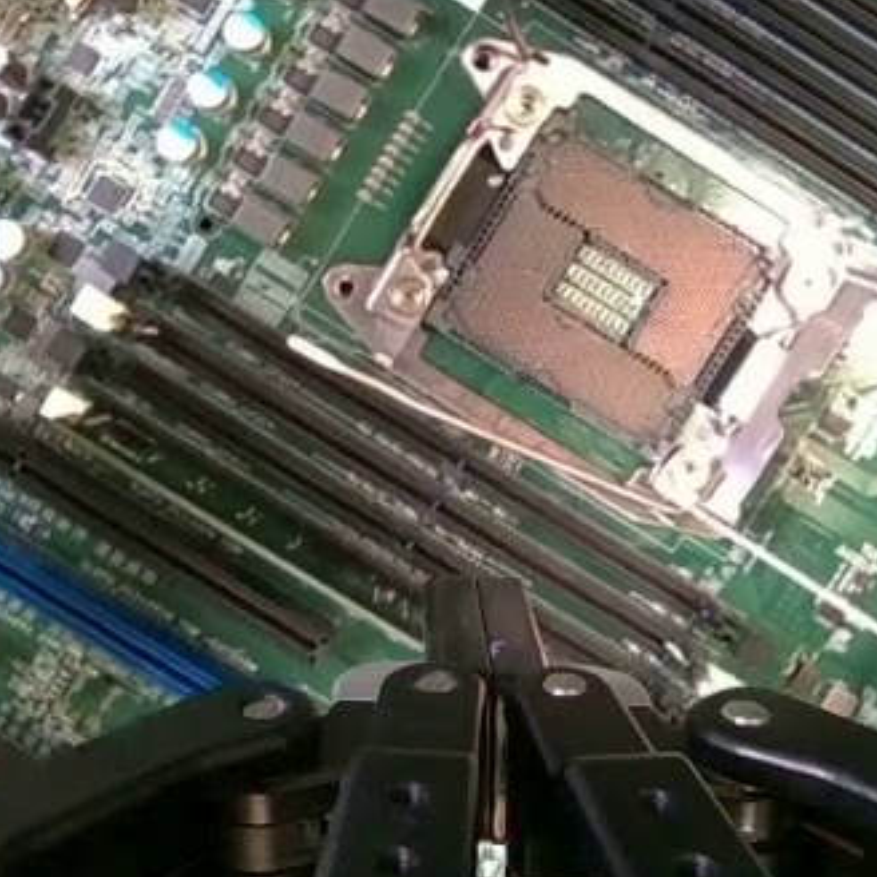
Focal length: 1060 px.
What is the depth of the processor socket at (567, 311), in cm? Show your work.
Physical size ≈ 8.0 cm
Endpoints: (492, 434), (688, 115)
Size in the image = sqrt((688 - 492)^2 + (434 - 115)^2) = 374 px
Distance = focal length * physical size / size in the image = 1060 * 8.0 / 374 = 22.7 cm
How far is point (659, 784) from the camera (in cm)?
9.3
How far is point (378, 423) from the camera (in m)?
0.221
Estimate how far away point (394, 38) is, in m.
0.221
